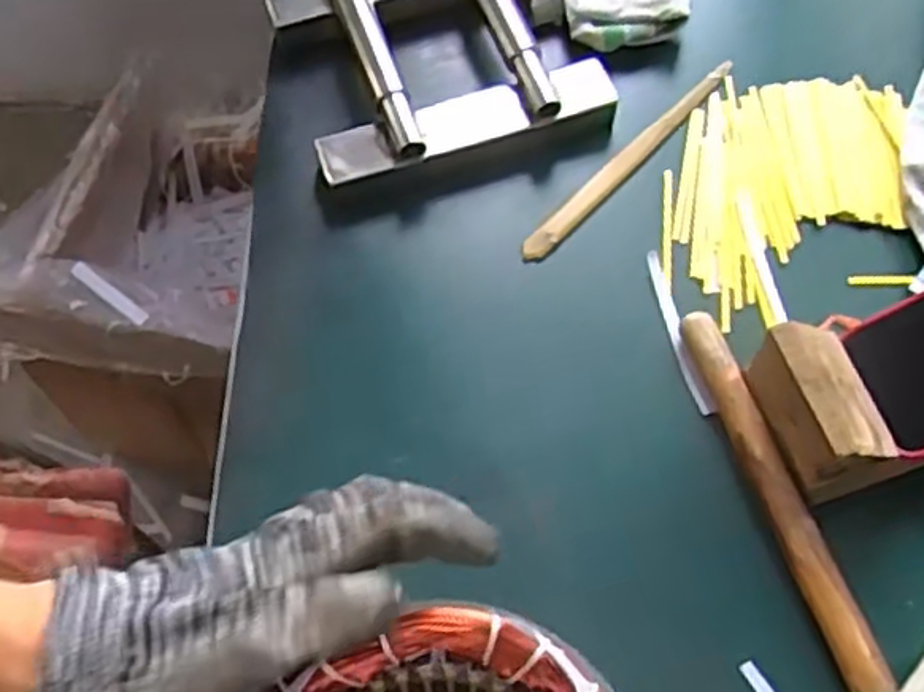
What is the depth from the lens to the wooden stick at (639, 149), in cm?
65.8
